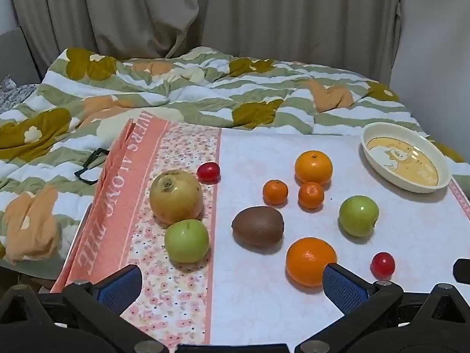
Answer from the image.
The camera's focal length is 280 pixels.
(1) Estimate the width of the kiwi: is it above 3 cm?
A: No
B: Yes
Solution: B
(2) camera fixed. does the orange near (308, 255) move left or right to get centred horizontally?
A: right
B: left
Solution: B
